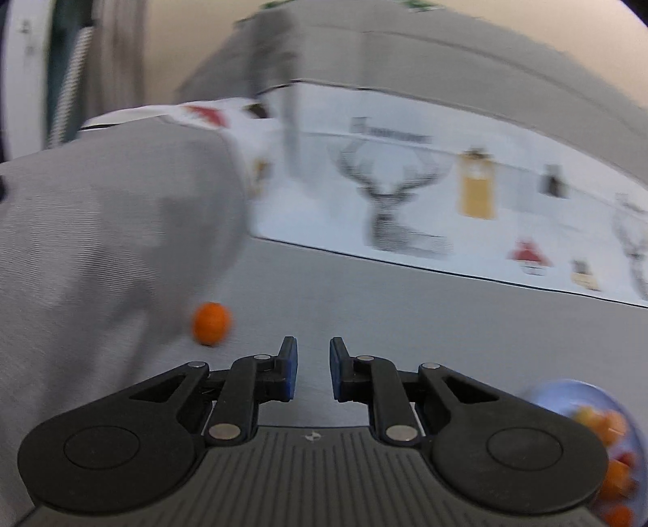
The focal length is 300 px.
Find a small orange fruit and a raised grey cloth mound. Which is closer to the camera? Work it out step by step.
Small orange fruit: at (211, 323), depth ≈ 23.9 cm
Raised grey cloth mound: at (101, 243), depth ≈ 14.6 cm
Compare the depths: 14.6 < 23.9
Answer: raised grey cloth mound
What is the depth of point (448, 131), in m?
0.44
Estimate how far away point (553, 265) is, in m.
0.40
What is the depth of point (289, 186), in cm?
48.0
